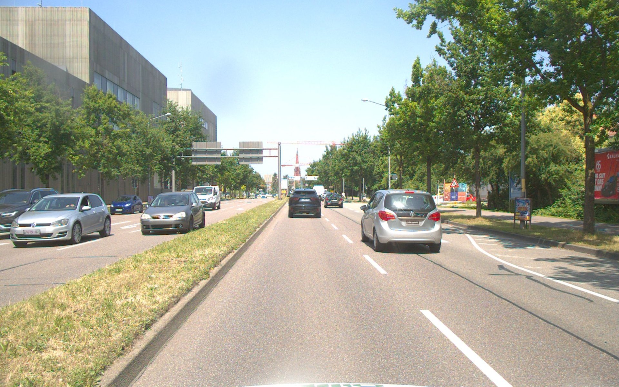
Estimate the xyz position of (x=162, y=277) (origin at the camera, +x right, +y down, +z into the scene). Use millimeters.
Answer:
(-2256, 1238, 7739)

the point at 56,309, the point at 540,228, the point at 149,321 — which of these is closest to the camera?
the point at 149,321

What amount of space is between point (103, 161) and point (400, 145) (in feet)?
83.5

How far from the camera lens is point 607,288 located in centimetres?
843

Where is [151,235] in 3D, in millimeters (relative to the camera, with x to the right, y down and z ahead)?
(-5587, 1477, 17791)

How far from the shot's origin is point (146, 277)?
771 centimetres

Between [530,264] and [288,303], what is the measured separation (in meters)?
6.42

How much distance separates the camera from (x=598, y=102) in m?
13.7

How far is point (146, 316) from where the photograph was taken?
17.4 feet

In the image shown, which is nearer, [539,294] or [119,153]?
[539,294]

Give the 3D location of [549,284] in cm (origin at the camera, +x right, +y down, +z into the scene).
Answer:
(394, 151, 872)

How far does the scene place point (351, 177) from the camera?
256 ft

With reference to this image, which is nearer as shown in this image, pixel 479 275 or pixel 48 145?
pixel 479 275

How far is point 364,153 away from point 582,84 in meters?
58.4

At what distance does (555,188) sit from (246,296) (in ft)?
104

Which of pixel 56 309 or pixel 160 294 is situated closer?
pixel 56 309

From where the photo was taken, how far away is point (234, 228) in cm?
1708

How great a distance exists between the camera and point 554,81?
14.7m

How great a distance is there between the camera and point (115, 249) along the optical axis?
13.3 m

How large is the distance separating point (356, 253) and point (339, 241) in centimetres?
298

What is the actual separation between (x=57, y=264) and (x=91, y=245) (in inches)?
164

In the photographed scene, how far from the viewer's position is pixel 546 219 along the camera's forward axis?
25629 millimetres

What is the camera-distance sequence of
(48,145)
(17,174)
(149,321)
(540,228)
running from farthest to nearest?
(17,174) → (48,145) → (540,228) → (149,321)
